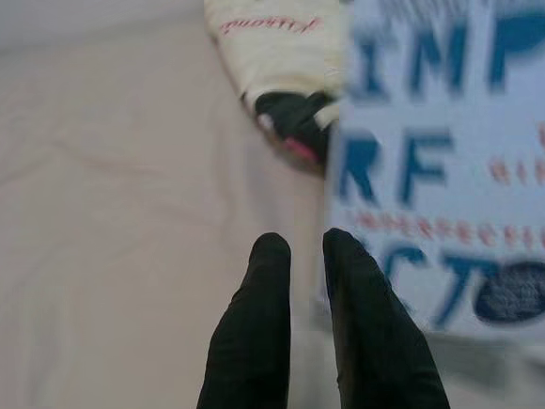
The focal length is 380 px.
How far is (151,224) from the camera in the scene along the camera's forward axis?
38.9cm

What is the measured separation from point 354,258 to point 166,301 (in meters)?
0.279

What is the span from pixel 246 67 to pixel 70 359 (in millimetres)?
370

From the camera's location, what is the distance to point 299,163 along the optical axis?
418 mm

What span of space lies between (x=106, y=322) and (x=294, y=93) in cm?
28.5

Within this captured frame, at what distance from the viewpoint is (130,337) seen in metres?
0.310

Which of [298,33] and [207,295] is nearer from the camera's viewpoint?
[207,295]

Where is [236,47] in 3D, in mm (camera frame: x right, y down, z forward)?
(-50, -215, 529)

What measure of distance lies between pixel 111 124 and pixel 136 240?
0.219 meters

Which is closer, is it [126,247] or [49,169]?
[126,247]

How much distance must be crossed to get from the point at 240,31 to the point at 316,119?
0.277 meters

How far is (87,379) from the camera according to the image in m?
0.291

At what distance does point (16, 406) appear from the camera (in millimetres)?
284

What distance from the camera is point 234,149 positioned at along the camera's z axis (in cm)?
44.7

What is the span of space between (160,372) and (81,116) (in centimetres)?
40.9

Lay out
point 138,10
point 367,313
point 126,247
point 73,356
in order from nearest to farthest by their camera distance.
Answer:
1. point 367,313
2. point 73,356
3. point 126,247
4. point 138,10

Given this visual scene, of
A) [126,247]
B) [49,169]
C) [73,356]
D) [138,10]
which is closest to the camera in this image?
[73,356]

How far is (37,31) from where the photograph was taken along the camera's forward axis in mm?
795

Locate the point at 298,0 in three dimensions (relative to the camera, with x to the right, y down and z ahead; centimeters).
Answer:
(4.0, -31.5, 59.8)

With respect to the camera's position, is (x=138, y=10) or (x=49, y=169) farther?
(x=138, y=10)

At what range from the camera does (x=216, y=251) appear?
0.356 m

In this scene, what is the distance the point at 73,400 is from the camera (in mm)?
282

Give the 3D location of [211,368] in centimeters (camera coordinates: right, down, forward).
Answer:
(-1.0, 2.8, 6.5)
